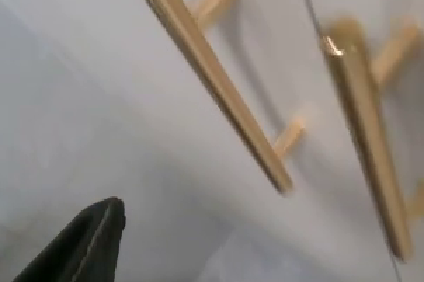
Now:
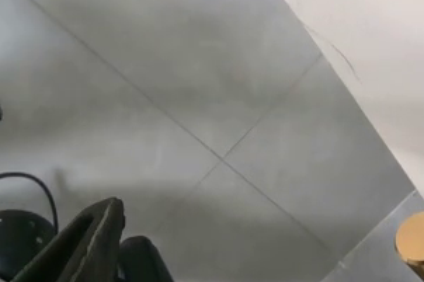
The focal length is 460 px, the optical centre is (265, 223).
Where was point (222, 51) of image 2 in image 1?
[3, 125]
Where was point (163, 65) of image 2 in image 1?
out of view
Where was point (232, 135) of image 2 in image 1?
[29, 210]
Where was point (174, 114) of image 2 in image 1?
out of view
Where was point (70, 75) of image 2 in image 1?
out of view
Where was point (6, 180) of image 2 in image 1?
out of view
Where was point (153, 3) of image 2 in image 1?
out of view
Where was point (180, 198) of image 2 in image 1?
out of view
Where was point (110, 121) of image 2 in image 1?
out of view
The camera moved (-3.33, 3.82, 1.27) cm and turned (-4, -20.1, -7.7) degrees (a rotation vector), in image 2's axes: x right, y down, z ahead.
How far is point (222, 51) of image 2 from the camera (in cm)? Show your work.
Same point in image 1: (3, 125)
Lens distortion: small
Corrected for the turn = (3, 125) rotated by (4, 20.1, 7.7) degrees = (200, 83)
Disparity in y = 83 − 51 = 32 px
Pixels from centre = 83 − 223 = -140 px
Depth = (focal length × move down − pixels from centre × move ahead) ÷ disparity = (460 × 3.82 − (-140) × 1.27) ÷ 32 = (1757.2 − (-177.8)) ÷ 32 = 1935 ÷ 32 = 60.5 cm
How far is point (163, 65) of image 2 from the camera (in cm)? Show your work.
Same point in image 1: out of view, so can't triangulate
Depth by eye ≈ 58.2 cm
